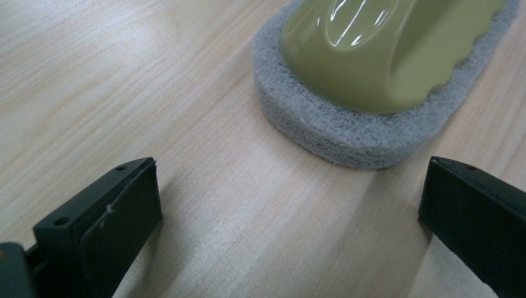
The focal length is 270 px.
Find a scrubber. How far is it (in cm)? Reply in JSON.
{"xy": [347, 99], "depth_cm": 8.9}
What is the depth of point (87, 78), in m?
0.125
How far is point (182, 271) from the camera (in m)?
0.090
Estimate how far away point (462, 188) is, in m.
0.071
